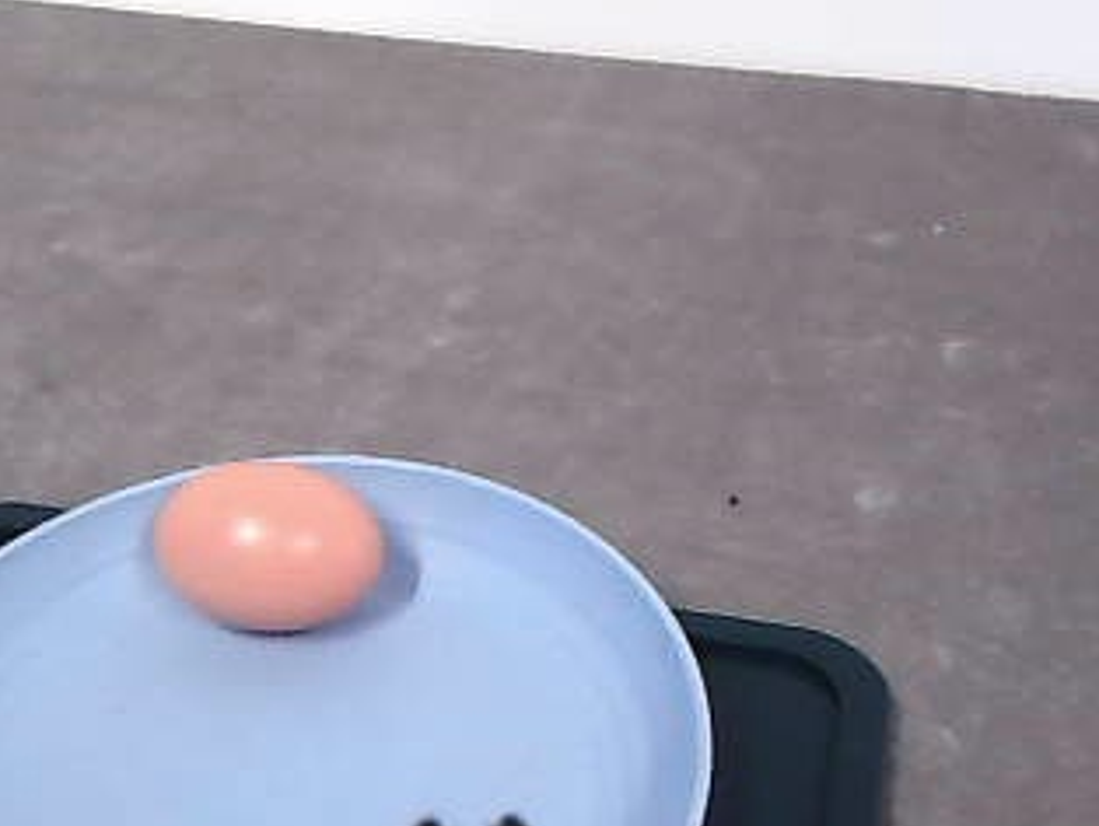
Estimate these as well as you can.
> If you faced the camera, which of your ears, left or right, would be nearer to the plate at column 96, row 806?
right
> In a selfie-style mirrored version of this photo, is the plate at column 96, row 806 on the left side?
no
